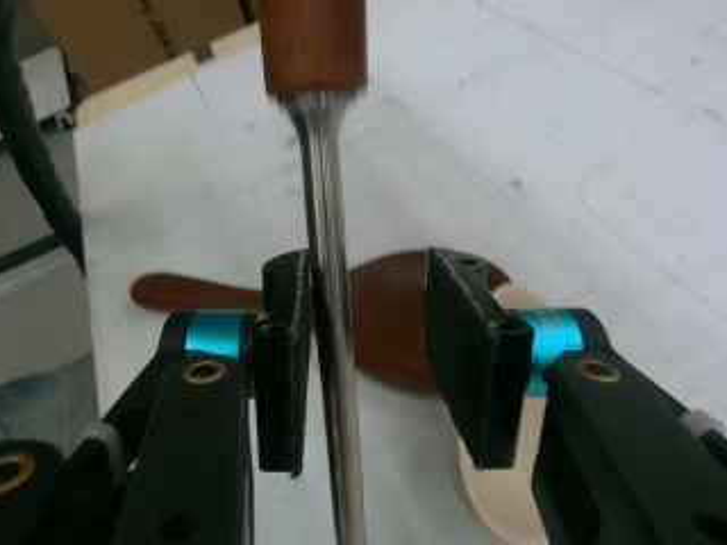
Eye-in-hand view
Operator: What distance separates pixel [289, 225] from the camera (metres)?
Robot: Approximately 0.304 metres.
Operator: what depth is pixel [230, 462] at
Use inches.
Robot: I'd estimate 1.9 inches.
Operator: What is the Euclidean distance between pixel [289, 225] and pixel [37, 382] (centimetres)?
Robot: 22.7 centimetres or so.
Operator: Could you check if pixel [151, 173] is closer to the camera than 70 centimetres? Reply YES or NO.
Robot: YES
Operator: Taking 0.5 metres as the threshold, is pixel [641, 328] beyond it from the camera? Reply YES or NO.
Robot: NO
